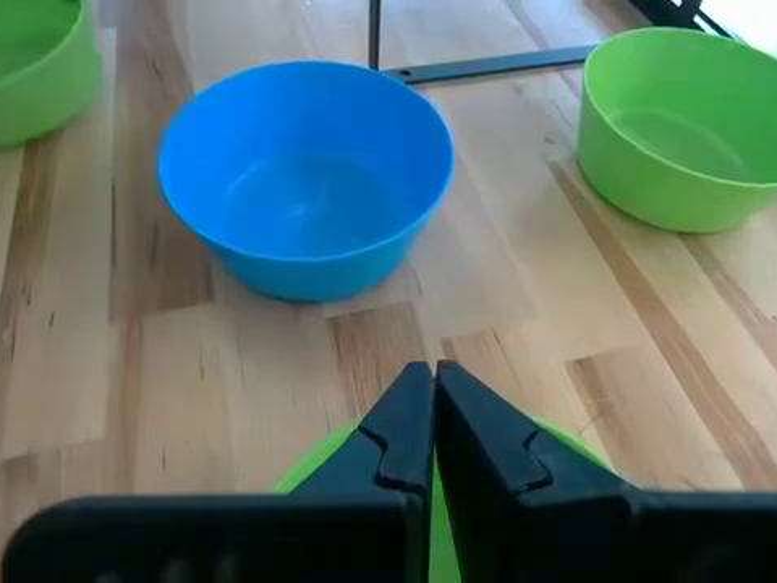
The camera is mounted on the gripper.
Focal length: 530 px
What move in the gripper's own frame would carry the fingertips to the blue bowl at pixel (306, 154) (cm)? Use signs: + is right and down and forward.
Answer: (-5, -3, 18)
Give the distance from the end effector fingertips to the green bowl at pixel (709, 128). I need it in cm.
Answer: 28
